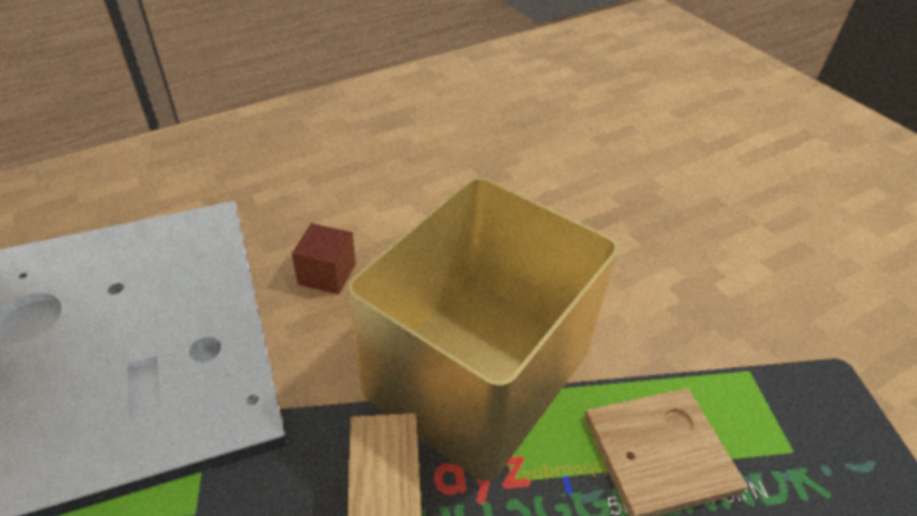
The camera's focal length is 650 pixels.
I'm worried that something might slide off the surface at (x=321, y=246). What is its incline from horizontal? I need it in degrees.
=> 0°.
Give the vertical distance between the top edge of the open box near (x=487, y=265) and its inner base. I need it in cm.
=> 9.2 cm.
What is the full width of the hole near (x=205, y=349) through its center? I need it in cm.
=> 1.9 cm.
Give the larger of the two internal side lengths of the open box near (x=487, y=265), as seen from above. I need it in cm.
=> 11.6 cm.
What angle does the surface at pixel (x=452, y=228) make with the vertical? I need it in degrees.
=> 0°.
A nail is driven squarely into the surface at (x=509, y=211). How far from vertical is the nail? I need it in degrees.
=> 90°.
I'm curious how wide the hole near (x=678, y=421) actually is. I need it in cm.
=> 1.7 cm.
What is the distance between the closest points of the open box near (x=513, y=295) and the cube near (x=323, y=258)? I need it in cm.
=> 6.1 cm.
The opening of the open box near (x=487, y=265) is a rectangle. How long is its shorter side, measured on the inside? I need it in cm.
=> 9.5 cm.
